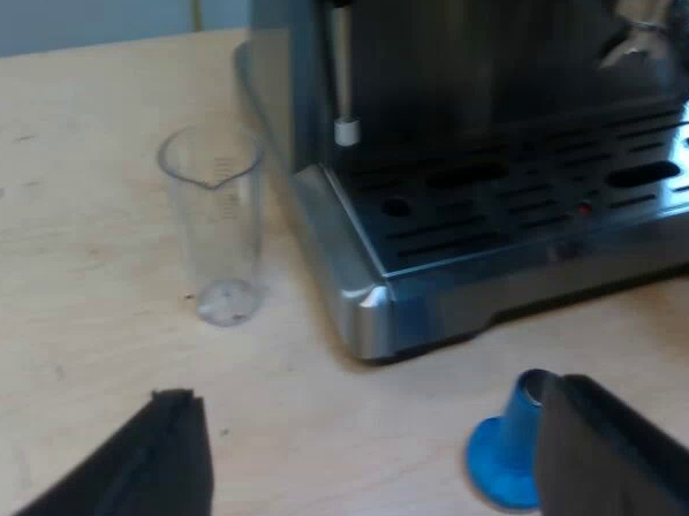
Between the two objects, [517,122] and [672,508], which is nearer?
[672,508]

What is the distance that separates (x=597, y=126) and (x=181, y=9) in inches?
31.42

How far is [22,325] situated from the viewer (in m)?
0.426

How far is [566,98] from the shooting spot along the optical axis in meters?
0.496

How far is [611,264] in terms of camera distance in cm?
42.3

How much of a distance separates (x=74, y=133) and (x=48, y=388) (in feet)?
0.843

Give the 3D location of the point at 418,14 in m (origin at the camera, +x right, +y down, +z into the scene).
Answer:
(0.043, -0.141, 0.412)

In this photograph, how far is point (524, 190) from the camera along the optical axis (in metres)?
0.444

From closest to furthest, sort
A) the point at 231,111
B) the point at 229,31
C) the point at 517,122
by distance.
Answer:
the point at 517,122, the point at 231,111, the point at 229,31

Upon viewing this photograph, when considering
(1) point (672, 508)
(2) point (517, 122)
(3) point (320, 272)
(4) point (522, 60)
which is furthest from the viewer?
(2) point (517, 122)

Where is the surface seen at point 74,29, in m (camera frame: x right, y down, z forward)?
(-0.394, -0.334, 1.043)

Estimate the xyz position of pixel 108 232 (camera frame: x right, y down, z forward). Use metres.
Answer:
(-0.163, -0.018, 0.489)

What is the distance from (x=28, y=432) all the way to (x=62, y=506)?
12.93 inches

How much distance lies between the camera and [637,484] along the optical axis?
0.082 m

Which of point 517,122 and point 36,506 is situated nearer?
point 36,506

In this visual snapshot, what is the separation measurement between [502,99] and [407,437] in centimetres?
24.0

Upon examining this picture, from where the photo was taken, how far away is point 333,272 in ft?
1.293

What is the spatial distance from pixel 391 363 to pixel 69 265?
0.728 feet

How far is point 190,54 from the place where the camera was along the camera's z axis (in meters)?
0.676

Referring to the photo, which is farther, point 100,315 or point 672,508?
point 100,315

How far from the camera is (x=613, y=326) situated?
438 millimetres

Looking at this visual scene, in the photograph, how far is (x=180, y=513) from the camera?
0.334ft

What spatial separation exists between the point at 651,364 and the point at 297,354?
8.33 inches
